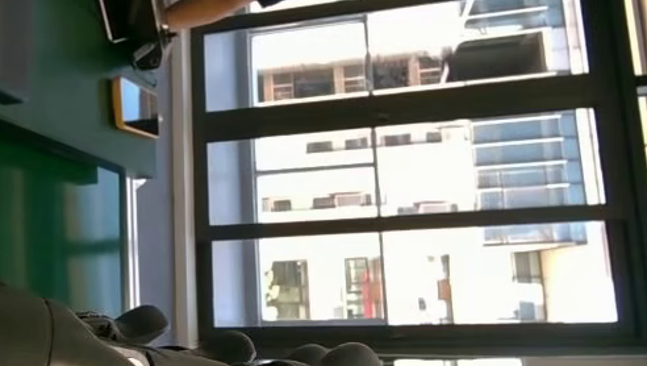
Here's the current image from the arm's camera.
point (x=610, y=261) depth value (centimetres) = 262.9
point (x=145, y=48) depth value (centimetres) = 75.3
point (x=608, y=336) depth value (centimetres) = 257.6
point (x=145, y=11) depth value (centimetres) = 73.2
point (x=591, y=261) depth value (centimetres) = 264.2
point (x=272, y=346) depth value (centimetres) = 284.1
